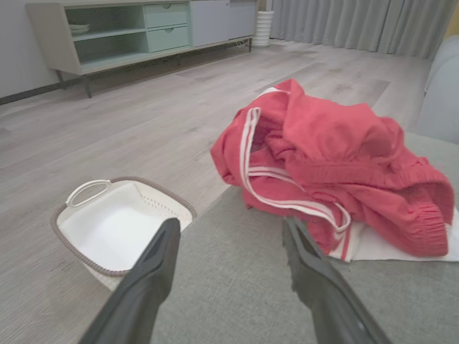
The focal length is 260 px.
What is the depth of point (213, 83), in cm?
186.8
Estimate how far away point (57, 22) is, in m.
1.367
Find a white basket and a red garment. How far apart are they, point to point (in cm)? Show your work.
White basket: at (105, 226), depth: about 63.5 cm
Red garment: at (322, 157), depth: about 20.2 cm
Gap across the image: about 38.7 cm
Depth gap = 63.5 - 20.2 = 43.3 cm
Total distance = sqrt(gap across the image^2 + depth gap^2) = sqrt(38.7^2 + 43.3^2) = 58.1 cm
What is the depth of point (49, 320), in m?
0.535
